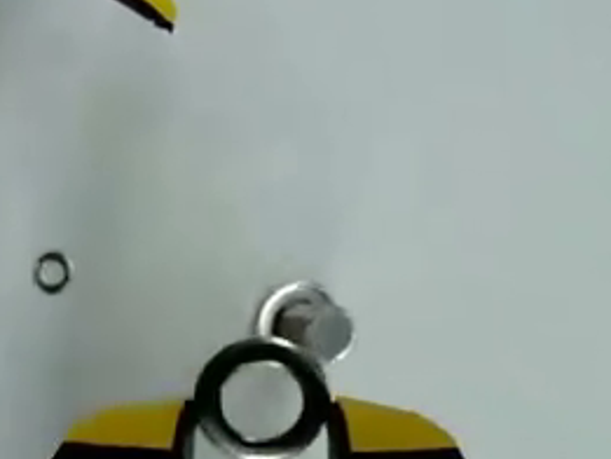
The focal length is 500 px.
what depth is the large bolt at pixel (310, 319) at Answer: approx. 16.3 cm
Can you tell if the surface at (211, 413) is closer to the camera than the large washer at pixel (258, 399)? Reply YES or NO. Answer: YES
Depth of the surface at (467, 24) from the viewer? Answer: approx. 27.0 cm
